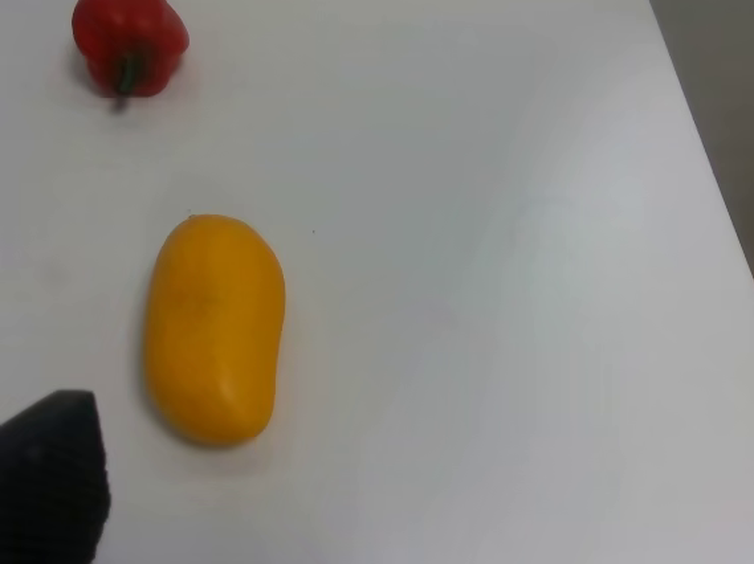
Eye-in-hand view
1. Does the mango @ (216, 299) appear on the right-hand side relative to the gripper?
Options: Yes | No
No
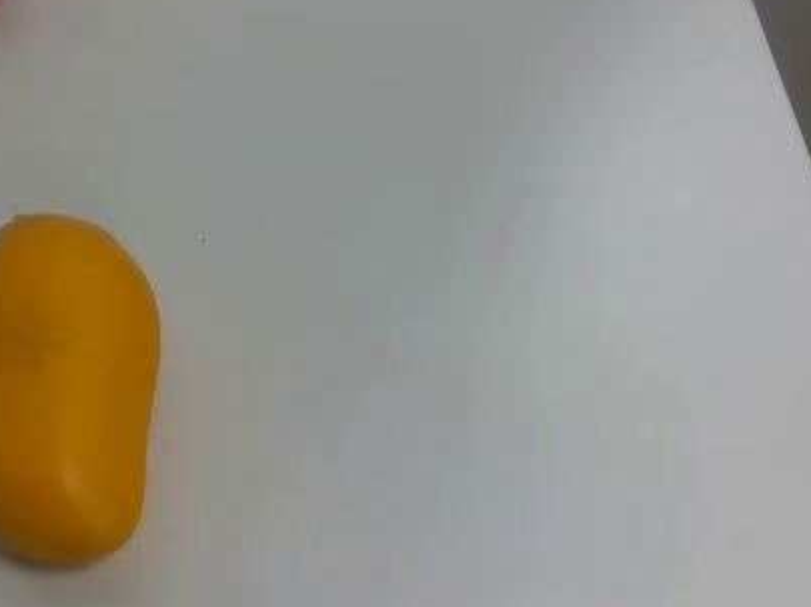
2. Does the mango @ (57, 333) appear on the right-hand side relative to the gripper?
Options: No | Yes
No
